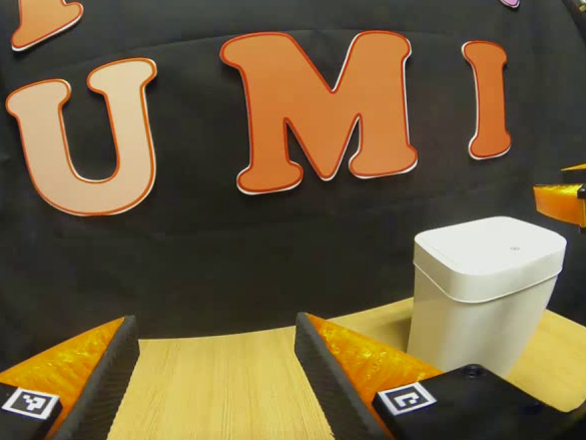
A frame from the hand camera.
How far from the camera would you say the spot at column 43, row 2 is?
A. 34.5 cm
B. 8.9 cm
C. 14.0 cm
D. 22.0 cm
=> A
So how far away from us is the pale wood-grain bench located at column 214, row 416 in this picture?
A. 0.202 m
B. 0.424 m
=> B
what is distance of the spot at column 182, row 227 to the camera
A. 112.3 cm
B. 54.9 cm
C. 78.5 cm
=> B
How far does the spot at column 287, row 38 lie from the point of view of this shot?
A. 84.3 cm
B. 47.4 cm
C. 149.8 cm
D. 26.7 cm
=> B
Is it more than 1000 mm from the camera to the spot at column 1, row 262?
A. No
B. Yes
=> A
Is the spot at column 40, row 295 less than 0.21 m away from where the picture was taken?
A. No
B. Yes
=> A
